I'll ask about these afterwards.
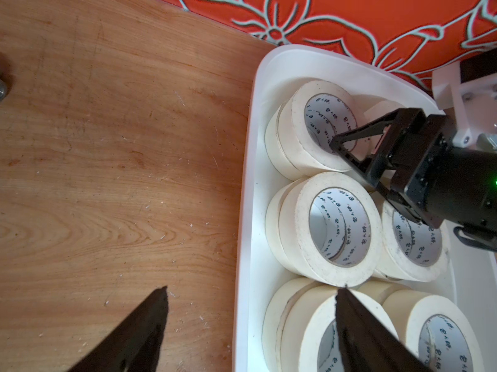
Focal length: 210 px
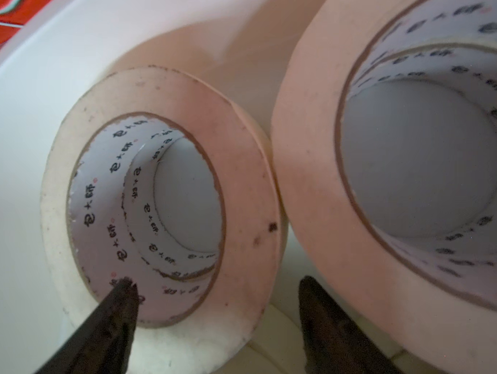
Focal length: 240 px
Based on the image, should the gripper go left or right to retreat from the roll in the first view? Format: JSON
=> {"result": "left"}
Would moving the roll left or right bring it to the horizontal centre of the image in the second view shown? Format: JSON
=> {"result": "right"}
